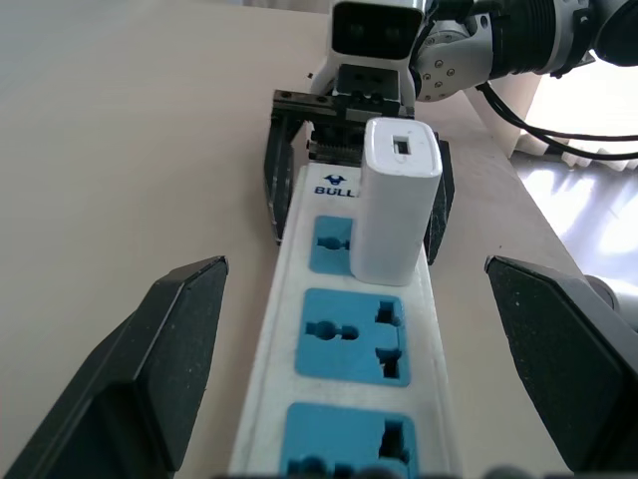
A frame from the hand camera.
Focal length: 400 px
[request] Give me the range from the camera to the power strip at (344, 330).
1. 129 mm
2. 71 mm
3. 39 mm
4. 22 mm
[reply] 1
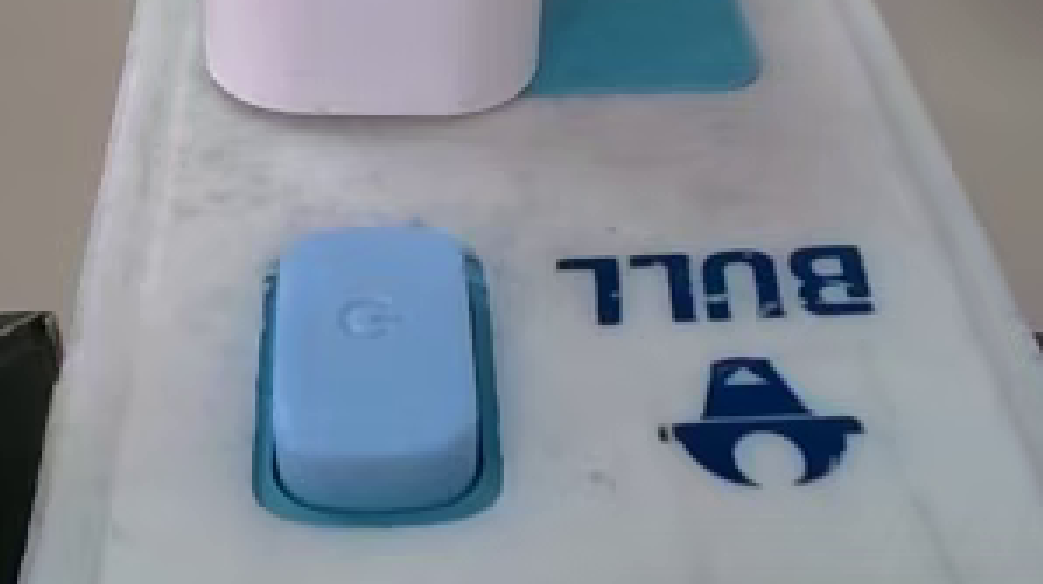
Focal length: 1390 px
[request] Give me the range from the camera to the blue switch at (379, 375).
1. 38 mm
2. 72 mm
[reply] 2
